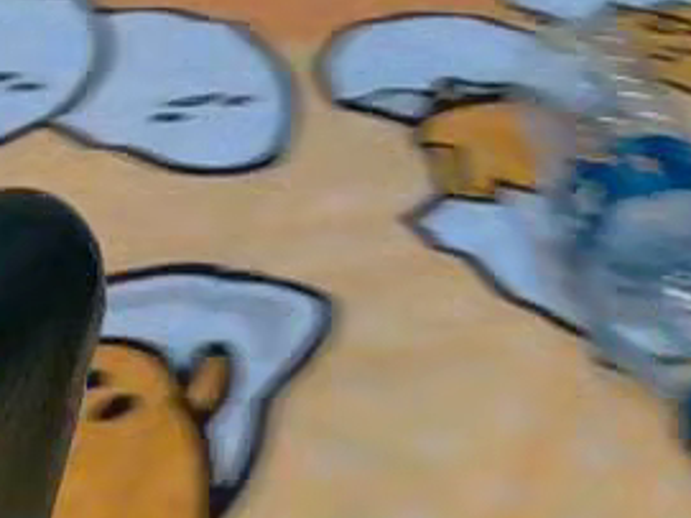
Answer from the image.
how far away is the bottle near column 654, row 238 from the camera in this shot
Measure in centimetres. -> 34.5 centimetres
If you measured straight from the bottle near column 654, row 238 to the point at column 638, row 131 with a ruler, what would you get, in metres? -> 0.132 metres
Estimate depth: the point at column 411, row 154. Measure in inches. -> 16.6 inches
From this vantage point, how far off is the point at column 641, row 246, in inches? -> 13.6 inches
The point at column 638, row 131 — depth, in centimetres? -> 46.3 centimetres
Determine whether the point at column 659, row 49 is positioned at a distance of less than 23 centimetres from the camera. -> Nope
